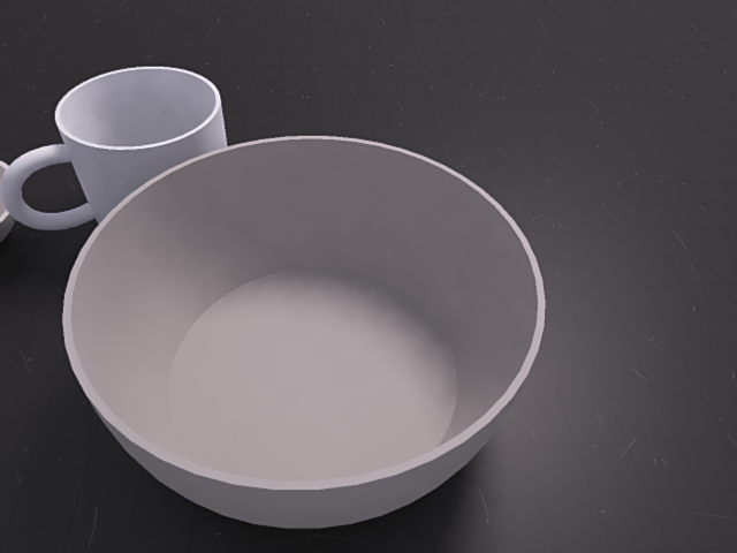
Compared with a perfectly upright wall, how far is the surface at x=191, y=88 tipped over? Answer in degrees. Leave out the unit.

0

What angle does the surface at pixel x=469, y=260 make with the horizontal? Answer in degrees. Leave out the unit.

76

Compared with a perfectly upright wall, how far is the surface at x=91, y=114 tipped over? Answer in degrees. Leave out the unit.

0

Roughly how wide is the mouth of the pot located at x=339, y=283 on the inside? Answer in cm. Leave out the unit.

19

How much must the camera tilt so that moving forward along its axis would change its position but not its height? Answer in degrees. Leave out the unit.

46

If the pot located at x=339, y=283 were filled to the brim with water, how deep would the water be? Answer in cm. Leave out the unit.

8

